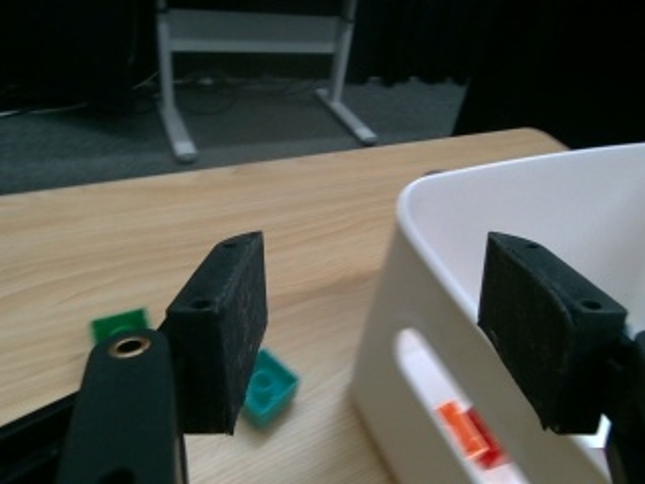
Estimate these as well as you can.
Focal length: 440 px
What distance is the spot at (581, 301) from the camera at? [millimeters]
Roughly 71 millimeters
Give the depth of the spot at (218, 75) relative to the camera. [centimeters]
Roughly 209.0 centimeters
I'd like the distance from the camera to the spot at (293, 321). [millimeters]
Roughly 314 millimeters
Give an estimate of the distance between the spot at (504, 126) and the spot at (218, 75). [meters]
Roughly 1.369 meters
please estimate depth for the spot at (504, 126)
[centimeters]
Roughly 133.7 centimeters
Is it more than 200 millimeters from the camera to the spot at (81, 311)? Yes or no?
Yes
